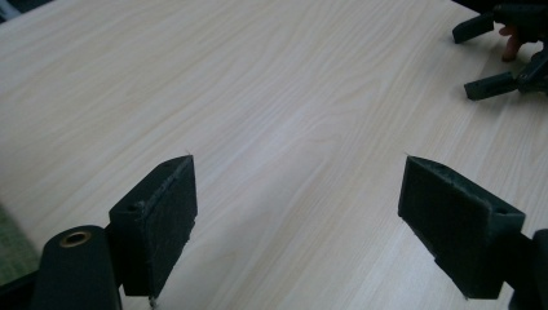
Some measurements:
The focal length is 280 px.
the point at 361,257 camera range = 9 inches
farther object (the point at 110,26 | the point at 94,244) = The point at 110,26
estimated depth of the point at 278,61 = 12 inches
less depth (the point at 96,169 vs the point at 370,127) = The point at 96,169
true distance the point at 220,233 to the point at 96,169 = 5 inches
